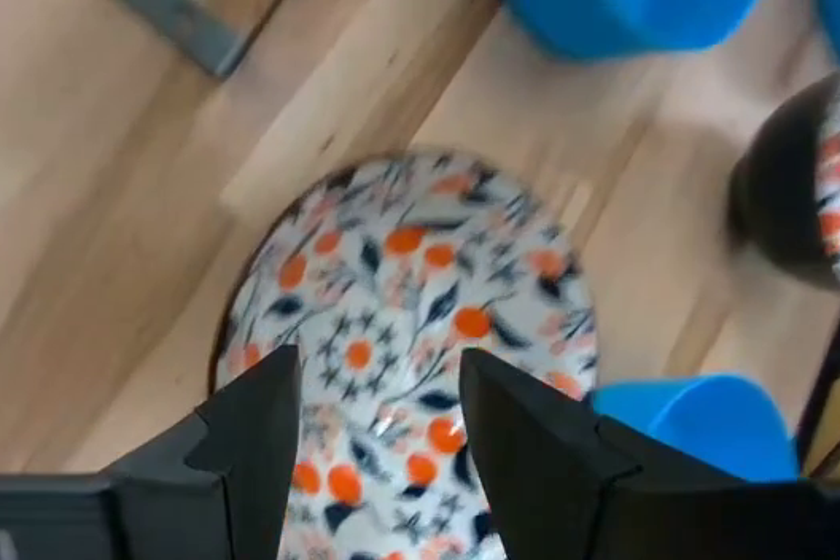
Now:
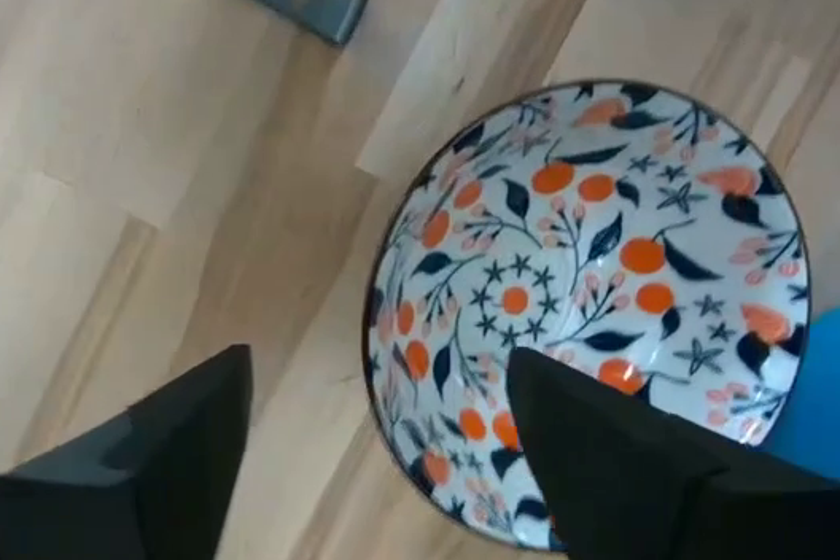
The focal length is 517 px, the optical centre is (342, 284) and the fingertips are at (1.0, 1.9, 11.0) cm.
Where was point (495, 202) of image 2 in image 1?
[350, 256]
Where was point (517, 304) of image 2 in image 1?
[360, 359]
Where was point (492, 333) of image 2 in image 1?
[334, 385]
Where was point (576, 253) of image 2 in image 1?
[416, 315]
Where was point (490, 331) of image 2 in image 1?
[333, 383]
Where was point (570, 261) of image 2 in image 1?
[410, 322]
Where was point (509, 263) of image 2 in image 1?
[357, 317]
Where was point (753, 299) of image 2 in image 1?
[555, 367]
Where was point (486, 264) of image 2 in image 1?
[334, 316]
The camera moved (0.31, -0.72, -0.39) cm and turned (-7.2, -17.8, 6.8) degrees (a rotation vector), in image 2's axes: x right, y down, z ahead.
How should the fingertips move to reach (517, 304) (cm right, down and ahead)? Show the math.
In image 1: (360, 359)
Lens distortion: small
Without the rotation = (360, 359) rotated by (7.2, 17.8, -6.8) degrees = (532, 283)
Parallax in y = 283 − 304 = -21 px
Pixels from centre = 283 − 284 = -1 px
Depth = (focal length × move down − pixels from centre × move ahead) / parallax = (517 × (-0.72) − (-1) × (-0.39)) / (-21) = (-372.24 − 0.39) / (-21) = -372.63 / (-21) = 17.7 cm
Right of the camera = (x − centre x) × depth / focal length = (517 − 342) × 17.7 / 517 = 6.0 cm
Down from the camera = (y − centre y) × depth / focal length = (304 − 284) × 17.7 / 517 = 0.7 cm
From the fingertips = (right, down, depth) − fingertips = (6.0, 0.7, 17.7) − (1.0, 1.9, 11.0) = (5.0, -1.2, 6.7) cm
Between the fingers? no
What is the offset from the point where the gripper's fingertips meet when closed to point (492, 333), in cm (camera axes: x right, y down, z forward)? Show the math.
In image 1: (334, 385)
Lens distortion: small
Without the rotation = (334, 385) rotated by (7.2, 17.8, -6.8) degrees = (507, 312)
Parallax in y = 312 − 333 = -21 px
Pixels from centre = 312 − 284 = 28 px
Depth = (focal length × move down − pixels from centre × move ahead) / parallax = (517 × (-0.72) − 28 × (-0.39)) / (-21) = (-372.24 − (-10.92)) / (-21) = -361.32 / (-21) = 17.2 cm
Right of the camera = (x − centre x) × depth / focal length = (492 − 342) × 17.2 / 517 = 5.0 cm
Down from the camera = (y − centre y) × depth / focal length = (333 − 284) × 17.2 / 517 = 1.6 cm
From the fingertips = (right, down, depth) − fingertips = (5.0, 1.6, 17.2) − (1.0, 1.9, 11.0) = (4.0, -0.3, 6.2) cm
Between the fingers? no
